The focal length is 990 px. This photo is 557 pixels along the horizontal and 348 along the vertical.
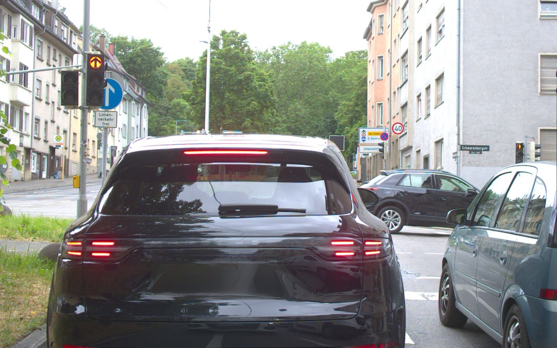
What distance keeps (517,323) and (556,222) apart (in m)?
0.77

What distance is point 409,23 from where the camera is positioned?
5414cm

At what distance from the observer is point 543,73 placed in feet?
118

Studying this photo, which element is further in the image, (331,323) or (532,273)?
(532,273)

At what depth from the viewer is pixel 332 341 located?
15.7 ft

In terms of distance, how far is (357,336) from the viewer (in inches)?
194

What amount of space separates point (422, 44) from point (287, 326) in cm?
4667

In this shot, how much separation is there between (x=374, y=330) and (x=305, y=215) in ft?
2.17

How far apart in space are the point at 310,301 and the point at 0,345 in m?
3.24

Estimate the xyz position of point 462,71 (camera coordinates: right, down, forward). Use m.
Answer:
(7.13, -3.78, 38.20)

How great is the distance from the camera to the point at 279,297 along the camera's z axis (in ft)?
16.0

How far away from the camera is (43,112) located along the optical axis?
73.0m

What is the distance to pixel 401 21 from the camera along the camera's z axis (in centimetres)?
6037

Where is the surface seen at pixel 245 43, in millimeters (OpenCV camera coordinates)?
(-1989, -7965, 62947)

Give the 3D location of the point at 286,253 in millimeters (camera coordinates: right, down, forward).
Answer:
(50, 405, 4894)

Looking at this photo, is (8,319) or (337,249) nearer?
(337,249)

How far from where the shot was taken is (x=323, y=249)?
4.93m

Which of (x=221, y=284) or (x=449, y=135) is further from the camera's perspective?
(x=449, y=135)

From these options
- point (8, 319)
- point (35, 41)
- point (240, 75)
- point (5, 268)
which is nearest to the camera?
point (8, 319)

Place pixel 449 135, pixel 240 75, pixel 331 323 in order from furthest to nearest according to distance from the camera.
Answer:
1. pixel 240 75
2. pixel 449 135
3. pixel 331 323

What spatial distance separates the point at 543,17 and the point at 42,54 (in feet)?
142

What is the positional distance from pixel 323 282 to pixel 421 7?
154ft

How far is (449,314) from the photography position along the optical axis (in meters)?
9.45
